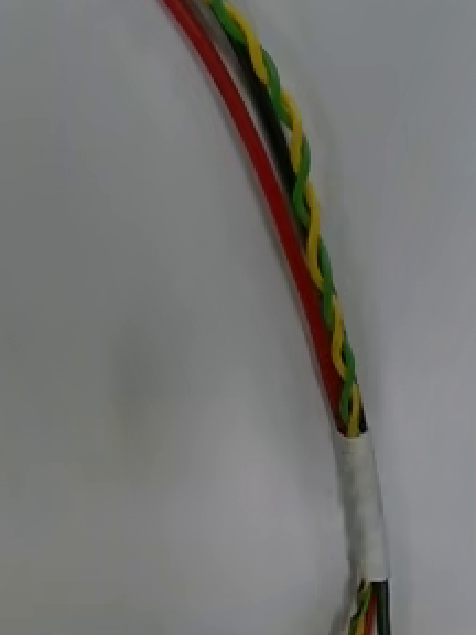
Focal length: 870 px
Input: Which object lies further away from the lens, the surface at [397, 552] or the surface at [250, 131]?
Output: The surface at [397, 552].
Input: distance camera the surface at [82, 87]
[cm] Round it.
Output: 10 centimetres.
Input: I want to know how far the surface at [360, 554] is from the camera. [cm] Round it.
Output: 13 centimetres.
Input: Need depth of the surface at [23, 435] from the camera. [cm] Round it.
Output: 12 centimetres.
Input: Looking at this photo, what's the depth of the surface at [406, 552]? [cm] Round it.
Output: 13 centimetres.
